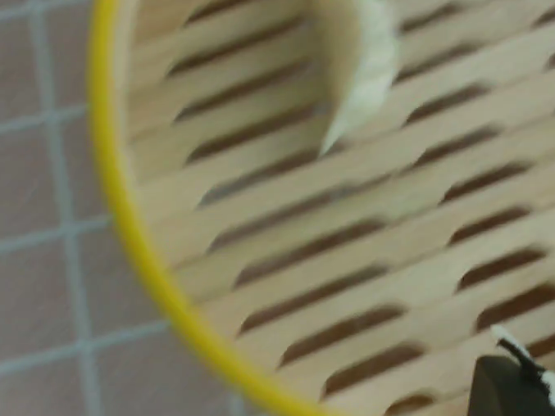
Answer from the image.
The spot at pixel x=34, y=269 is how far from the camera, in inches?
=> 10.4
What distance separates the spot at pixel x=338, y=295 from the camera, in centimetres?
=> 23.8
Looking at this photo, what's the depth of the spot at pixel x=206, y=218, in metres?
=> 0.239
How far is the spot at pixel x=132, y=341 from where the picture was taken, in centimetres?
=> 26.2
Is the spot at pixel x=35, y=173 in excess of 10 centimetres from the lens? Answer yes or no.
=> Yes.
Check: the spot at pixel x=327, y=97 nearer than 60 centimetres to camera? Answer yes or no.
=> Yes.
